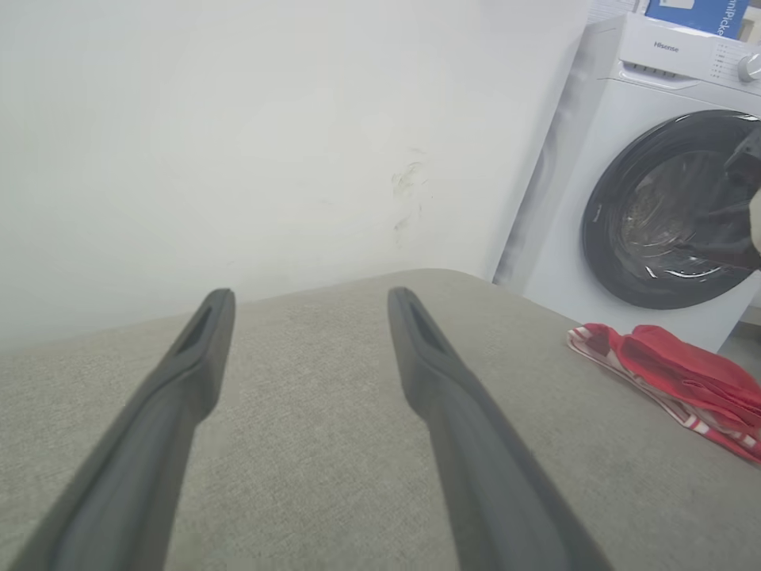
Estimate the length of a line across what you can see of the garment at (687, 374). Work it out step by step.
Actual span ≈ 6.7 cm
Edges: (664, 409), (704, 350)
Apparent span = √((704 − 664)² + (409 − 350)²) = 71 px
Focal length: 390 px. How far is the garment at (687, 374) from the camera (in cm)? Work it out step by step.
Depth = focal length × actual span / apparent span = 390 × 6.7 / 71 = 36.8 cm
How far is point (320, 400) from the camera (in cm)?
27.9
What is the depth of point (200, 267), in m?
0.537
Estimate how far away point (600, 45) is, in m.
0.841
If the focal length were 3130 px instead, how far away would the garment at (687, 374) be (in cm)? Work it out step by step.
Depth = focal length × actual span / apparent span = 3130 × 6.7 / 71 = 295.4 cm
